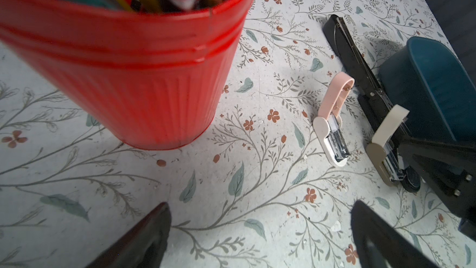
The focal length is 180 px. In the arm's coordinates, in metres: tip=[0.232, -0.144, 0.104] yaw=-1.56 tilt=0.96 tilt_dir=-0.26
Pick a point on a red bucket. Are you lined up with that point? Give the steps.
Red bucket: at (141, 68)
Going straight down, the gripper lands at: (222, 207)
Offset right in the picture ≈ -0.056 m
Offset up in the picture ≈ 0.041 m
Picture right, in the arm's axes = (cos(yaw), sin(yaw)) = (cos(-1.56), sin(-1.56)) = (0.011, -1.000)
Picture up, in the arm's axes = (-sin(yaw), cos(yaw)) = (1.000, 0.011)
Move = offset right · picture right + offset up · picture up = -0.056 · (0.011, -1.000) + 0.041 · (1.000, 0.011) = (0.040, 0.056) m
New position = tip + move = (0.232, -0.144) + (0.040, 0.056) = (0.272, -0.088) m
Distance to move = √(0.040² + 0.056²) = 0.069 m
Lined up (within 0.02 m)? 0.069 ≥ 0.02, so no
